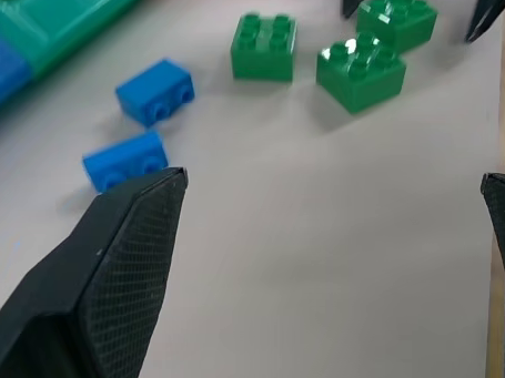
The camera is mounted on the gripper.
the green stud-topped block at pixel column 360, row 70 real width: 3.9 centimetres
